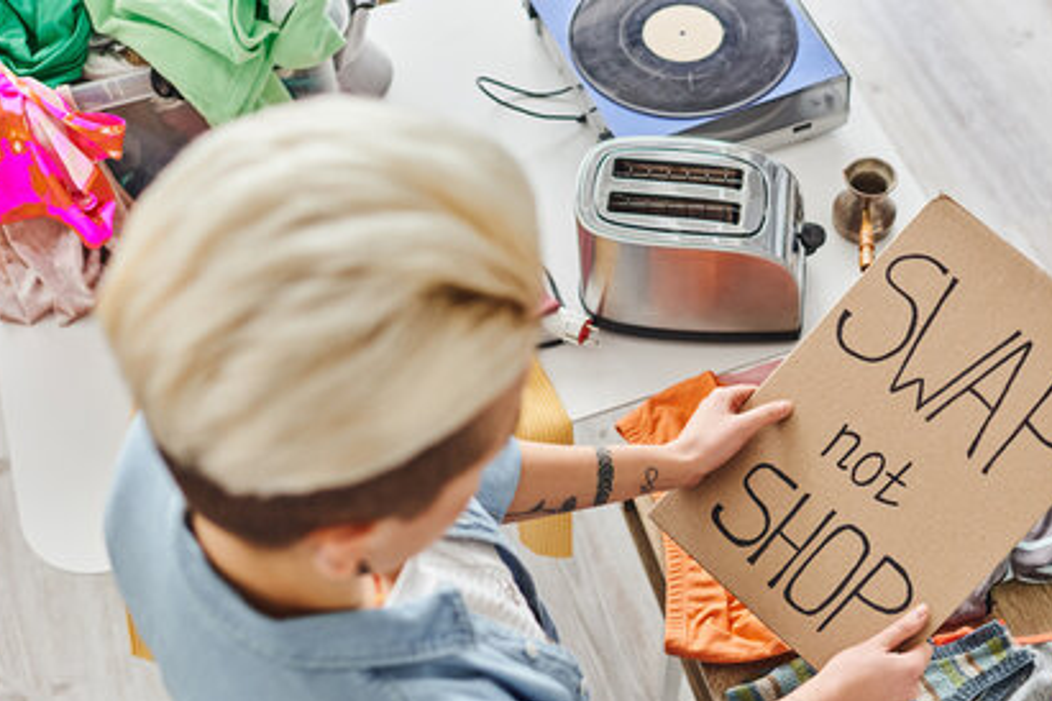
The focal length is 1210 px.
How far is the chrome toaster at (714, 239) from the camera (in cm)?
139.8
